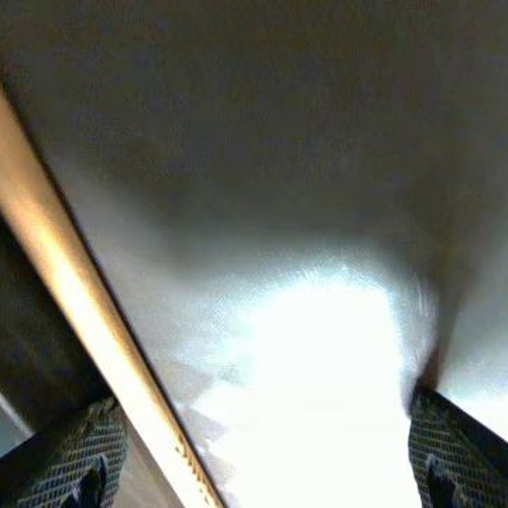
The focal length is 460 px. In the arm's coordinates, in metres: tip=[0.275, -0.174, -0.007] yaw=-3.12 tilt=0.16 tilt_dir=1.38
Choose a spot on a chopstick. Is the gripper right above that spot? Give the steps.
Chopstick: at (38, 232)
Spot straight below the gripper: (257, 401)
Offset right in the picture: about -0.035 m
Offset up in the picture: about 0.043 m
Picture right, in the arm's axes = (cos(yaw), sin(yaw)) = (cos(-3.12), sin(-3.12)) = (-1.000, -0.022)
Picture up, in the arm's axes = (-sin(yaw), cos(yaw)) = (0.022, -1.000)
Move = offset right * picture right + offset up * picture up = -0.035 * (-1.000, -0.022) + 0.043 * (0.022, -1.000) = (0.036, -0.042) m
Target = tip + move = (0.275, -0.174) + (0.036, -0.042) = (0.311, -0.216) m
Length of the move = sqrt(0.036^2 + (-0.042)^2) = 0.055 m
Lined up (within 0.02 m)? 0.055 >= 0.02, so no
